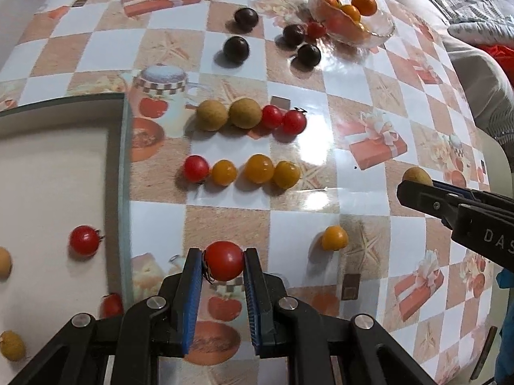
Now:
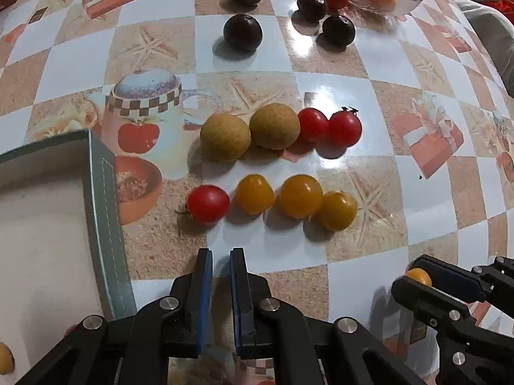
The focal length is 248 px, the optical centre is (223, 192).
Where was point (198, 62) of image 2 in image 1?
[202, 65]
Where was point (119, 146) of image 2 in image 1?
[139, 111]
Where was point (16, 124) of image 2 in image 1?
[56, 84]
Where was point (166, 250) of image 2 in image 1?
[159, 182]
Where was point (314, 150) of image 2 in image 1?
[271, 133]
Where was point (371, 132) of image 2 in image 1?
[318, 129]
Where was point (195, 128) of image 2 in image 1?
[193, 107]
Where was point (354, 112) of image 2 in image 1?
[304, 112]
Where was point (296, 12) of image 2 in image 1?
[280, 38]
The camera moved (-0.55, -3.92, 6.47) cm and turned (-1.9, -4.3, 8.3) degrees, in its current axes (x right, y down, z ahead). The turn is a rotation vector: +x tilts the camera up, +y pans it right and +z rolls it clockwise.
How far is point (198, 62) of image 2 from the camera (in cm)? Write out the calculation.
In image 1: (202, 65)
Lens distortion: too large to triangulate
Depth by eye: about 15.2 cm
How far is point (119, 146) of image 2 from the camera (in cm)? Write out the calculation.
In image 1: (139, 111)
Lens distortion: too large to triangulate
Depth by eye: about 14.0 cm
